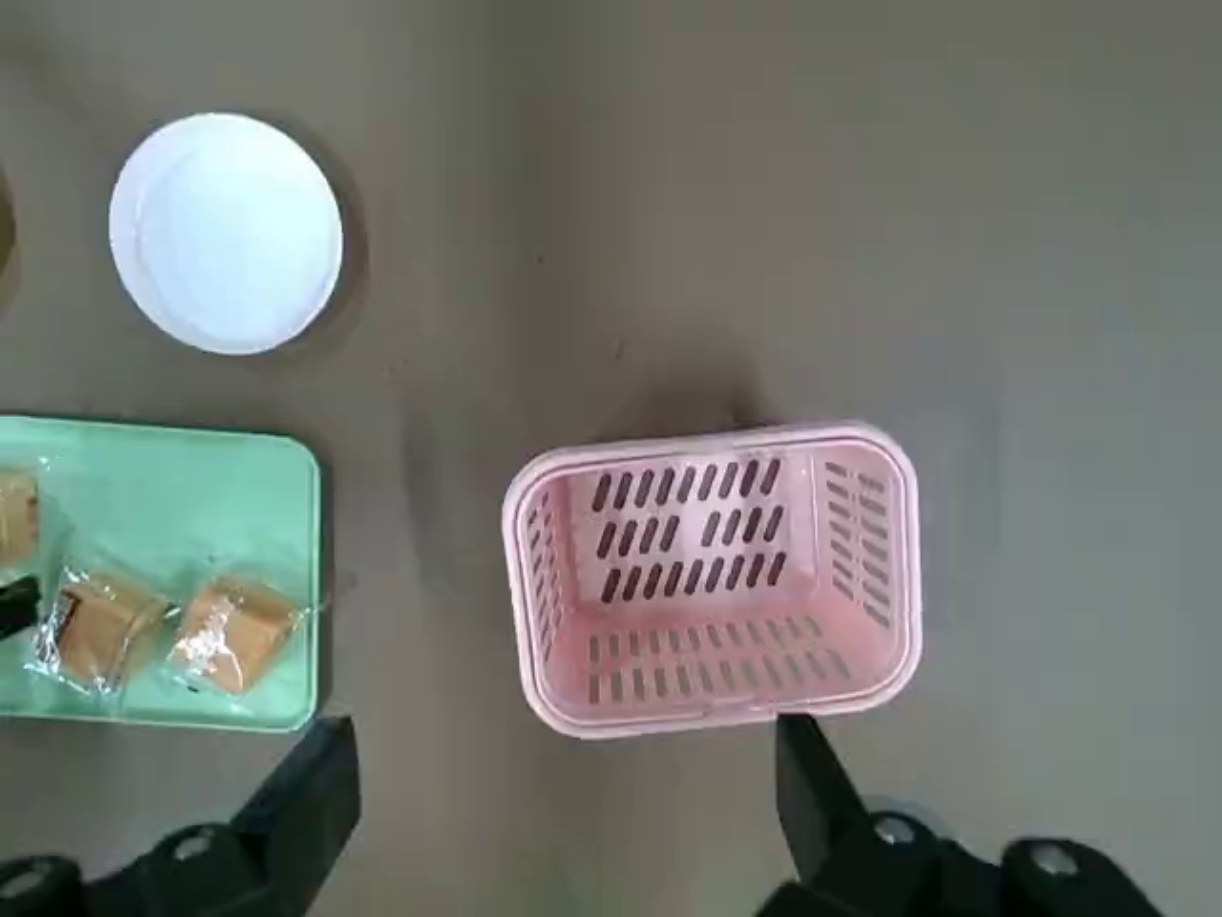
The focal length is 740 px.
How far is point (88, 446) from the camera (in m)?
0.622
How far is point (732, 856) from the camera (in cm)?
69.0
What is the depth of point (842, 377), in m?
0.625
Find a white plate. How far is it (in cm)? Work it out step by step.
Position in the image: (226, 230)
Endpoints: (139, 147), (312, 320)
Apparent span = √((312 − 139)² + (320 − 147)²) = 245 px
Physical span ≈ 18.6 cm
Depth = focal length × physical span ÷ apparent span = 740 × 18.6 ÷ 245 = 56.2 cm
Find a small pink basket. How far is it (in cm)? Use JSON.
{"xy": [707, 581], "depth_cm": 65.2}
